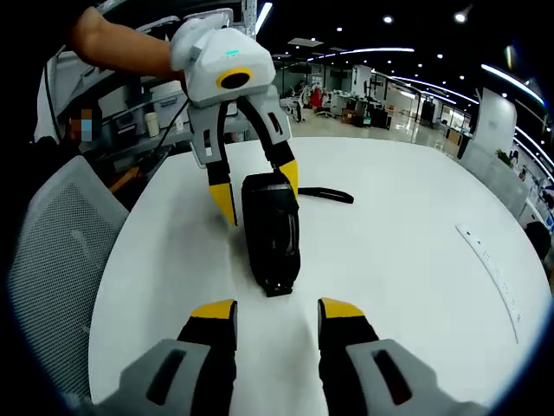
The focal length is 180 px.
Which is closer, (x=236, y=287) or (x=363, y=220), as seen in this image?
(x=236, y=287)

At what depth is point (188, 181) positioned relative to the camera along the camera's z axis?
0.403 meters

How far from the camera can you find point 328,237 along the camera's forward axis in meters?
0.263

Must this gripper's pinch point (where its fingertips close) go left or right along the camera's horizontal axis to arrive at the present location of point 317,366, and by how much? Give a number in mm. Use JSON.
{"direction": "right", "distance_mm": 30}

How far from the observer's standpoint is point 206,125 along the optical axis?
16.2cm

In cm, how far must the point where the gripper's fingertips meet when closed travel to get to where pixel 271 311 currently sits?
6.2

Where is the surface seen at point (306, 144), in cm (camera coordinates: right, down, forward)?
(10.1, -26.6, 65.8)

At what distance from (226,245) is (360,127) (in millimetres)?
5092

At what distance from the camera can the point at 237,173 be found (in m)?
0.429

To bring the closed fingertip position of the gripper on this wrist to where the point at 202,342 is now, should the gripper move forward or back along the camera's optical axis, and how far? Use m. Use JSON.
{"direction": "back", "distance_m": 0.067}

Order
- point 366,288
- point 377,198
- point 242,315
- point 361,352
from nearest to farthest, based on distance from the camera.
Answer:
point 361,352 → point 242,315 → point 366,288 → point 377,198

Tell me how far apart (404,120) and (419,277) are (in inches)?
259.62

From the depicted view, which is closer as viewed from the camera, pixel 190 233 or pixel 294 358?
pixel 294 358

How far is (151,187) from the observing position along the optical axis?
385 mm

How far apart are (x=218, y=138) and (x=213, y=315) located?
0.166 m

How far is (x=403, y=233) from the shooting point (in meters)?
0.267

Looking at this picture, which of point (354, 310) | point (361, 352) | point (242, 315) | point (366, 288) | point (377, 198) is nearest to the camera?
point (361, 352)

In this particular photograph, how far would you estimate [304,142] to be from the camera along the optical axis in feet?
2.206

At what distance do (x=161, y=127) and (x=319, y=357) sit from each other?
134.2cm

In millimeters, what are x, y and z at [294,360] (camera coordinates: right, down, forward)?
(13, 134, 128)

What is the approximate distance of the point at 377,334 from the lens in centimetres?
14.2

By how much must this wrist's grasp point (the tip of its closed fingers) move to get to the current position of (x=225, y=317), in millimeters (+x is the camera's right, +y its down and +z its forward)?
(-32, -8, -44)

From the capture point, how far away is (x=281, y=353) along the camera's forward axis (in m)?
0.135

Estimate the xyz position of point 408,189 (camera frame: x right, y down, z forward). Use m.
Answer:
(0.345, -0.067, 0.405)

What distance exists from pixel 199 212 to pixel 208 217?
24mm

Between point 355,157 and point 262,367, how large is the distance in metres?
0.618

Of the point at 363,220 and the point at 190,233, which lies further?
the point at 363,220
